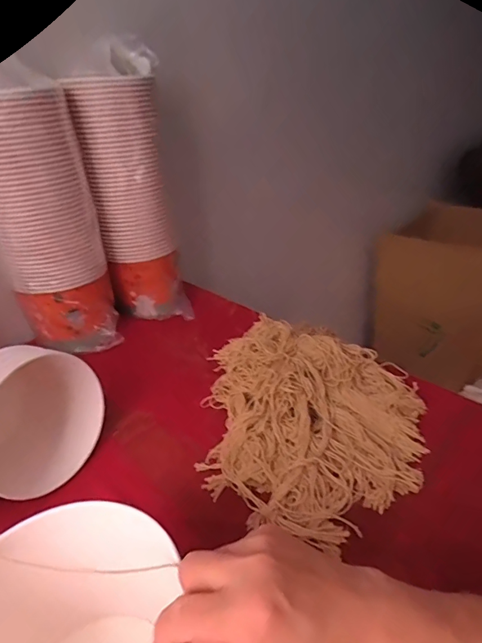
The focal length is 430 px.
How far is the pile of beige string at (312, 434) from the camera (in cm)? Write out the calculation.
Edge pixels: (201, 404), (422, 472)
Real size ≈ 28.8 cm
Size in pixels = √((422 − 201)² + (472 − 404)²) = 231 px
Depth = focal length × real size / size in pixels = 430 × 28.8 / 231 = 53.6 cm
